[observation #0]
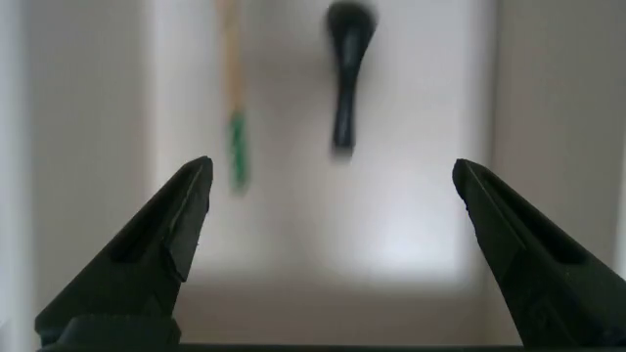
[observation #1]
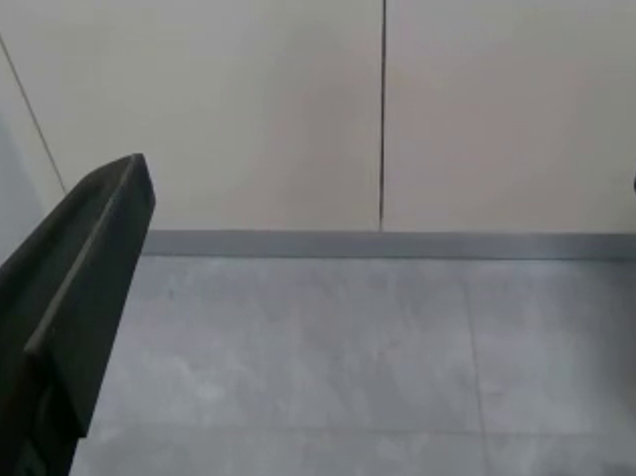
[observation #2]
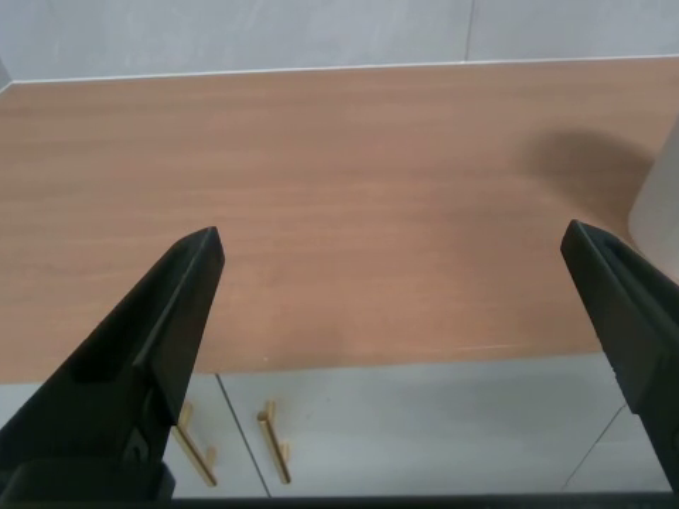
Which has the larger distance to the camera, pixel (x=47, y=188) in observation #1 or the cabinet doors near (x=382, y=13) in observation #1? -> pixel (x=47, y=188) in observation #1
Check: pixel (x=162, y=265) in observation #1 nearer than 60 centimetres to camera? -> nope
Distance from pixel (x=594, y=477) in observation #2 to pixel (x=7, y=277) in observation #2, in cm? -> ~78 centimetres
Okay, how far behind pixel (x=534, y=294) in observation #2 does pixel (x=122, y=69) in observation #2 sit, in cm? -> ~41 centimetres
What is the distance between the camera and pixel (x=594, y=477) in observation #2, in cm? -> ~64 centimetres
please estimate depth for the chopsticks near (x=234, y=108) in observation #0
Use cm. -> ~30 centimetres
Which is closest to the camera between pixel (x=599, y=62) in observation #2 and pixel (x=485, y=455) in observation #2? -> pixel (x=485, y=455) in observation #2
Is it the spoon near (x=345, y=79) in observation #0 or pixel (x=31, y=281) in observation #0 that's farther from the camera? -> the spoon near (x=345, y=79) in observation #0
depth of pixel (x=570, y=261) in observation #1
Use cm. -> ~100 centimetres
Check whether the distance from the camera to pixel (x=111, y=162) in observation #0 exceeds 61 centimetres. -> nope
